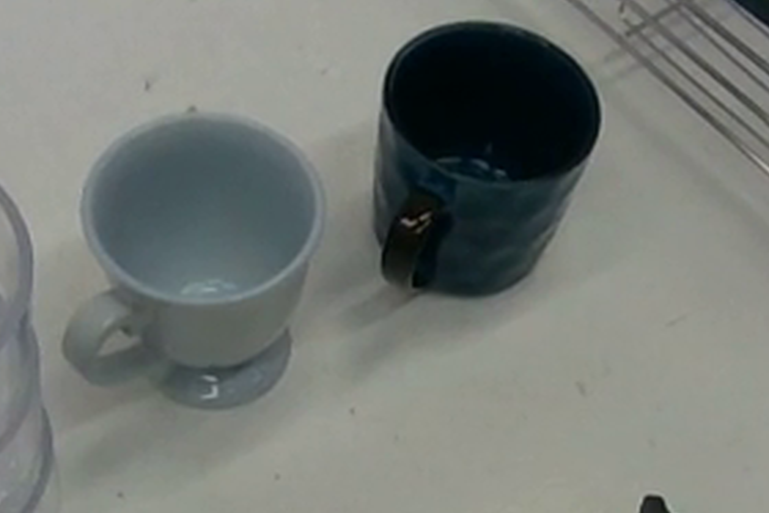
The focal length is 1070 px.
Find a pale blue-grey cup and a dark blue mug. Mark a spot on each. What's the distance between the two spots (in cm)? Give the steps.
Pale blue-grey cup: at (201, 204), depth ≈ 41.9 cm
Dark blue mug: at (490, 108), depth ≈ 48.0 cm
Difference across the image ≈ 13.2 cm
Depth difference = 48.0 − 41.9 = 6.1 cm
Distance = √(difference across the image² + depth difference²) = √(13.2² + 6.1²) = 14.5 cm
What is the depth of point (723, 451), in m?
0.459
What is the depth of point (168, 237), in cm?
42.4
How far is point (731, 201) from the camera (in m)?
0.526
